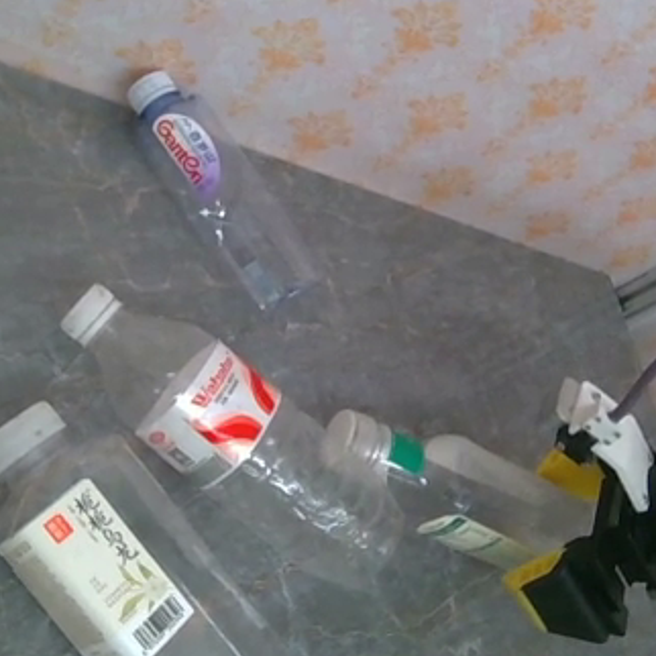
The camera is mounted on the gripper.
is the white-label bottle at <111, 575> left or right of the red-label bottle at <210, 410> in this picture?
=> left
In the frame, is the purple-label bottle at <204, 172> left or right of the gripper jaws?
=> left
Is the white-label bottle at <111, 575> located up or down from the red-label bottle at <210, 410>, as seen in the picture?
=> down
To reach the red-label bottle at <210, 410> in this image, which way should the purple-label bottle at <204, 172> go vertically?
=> down
